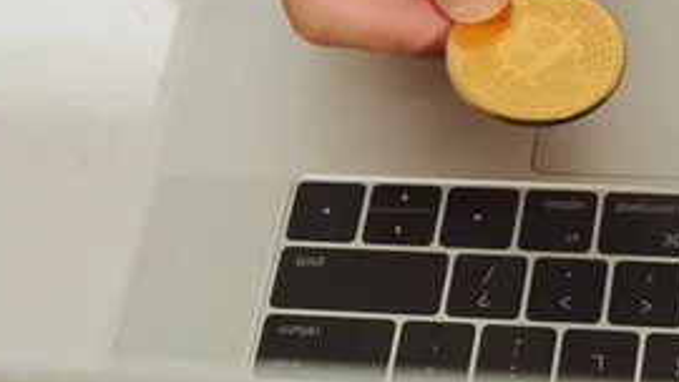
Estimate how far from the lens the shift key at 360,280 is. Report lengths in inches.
19.7 inches.
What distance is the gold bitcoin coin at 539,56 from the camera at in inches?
20.0 inches.
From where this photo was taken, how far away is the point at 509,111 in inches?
19.9 inches.
